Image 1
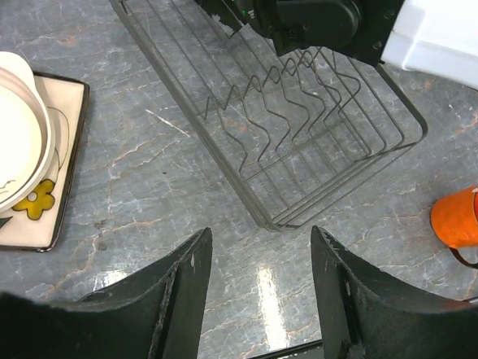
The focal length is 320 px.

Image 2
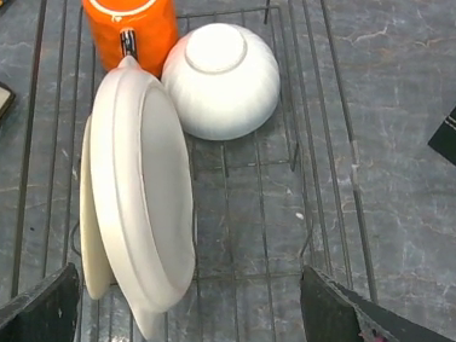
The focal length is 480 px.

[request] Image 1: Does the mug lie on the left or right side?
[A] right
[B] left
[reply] [A]
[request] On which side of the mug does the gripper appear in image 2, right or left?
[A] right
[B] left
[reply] [A]
